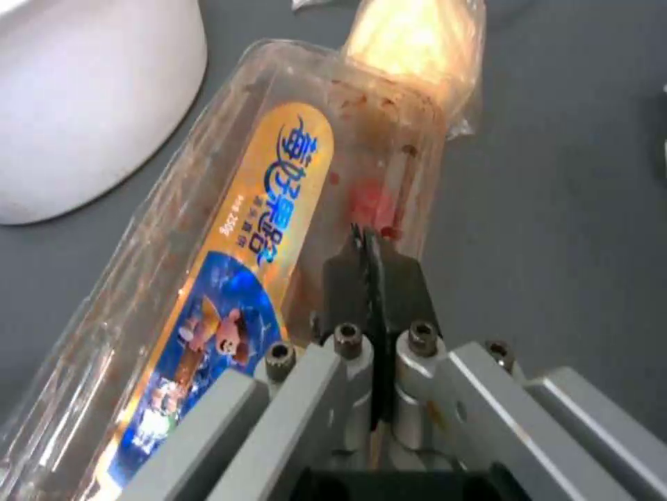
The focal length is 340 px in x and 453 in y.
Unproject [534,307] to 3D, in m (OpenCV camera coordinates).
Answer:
(0.077, 0.017, 0.130)

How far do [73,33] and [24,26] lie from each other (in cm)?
1.7

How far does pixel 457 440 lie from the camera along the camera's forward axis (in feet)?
0.257

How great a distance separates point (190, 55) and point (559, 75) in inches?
8.81

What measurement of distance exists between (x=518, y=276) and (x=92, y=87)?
21.3 cm

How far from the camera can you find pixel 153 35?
0.190m

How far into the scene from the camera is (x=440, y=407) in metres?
0.082

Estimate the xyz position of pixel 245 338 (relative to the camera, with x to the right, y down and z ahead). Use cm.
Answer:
(-3.3, 2.4, 12.2)

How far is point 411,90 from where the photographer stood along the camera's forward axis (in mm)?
161

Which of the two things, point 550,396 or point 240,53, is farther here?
point 240,53

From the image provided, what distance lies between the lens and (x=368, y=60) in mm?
168

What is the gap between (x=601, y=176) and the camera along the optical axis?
149 millimetres

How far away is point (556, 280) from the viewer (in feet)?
0.437

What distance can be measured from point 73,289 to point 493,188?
221mm

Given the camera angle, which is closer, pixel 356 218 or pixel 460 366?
pixel 460 366

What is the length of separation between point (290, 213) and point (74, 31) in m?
0.121

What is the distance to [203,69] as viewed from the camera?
0.801 ft

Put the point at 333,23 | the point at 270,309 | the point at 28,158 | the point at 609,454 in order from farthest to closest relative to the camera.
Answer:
the point at 333,23
the point at 28,158
the point at 270,309
the point at 609,454

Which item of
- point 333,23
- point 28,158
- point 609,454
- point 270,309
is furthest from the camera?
point 333,23

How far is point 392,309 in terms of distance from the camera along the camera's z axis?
97mm

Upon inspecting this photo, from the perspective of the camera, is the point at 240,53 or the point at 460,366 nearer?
the point at 460,366

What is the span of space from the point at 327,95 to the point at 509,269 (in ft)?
0.320

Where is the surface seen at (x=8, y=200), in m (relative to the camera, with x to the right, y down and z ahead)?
(-0.186, -0.020, 0.190)
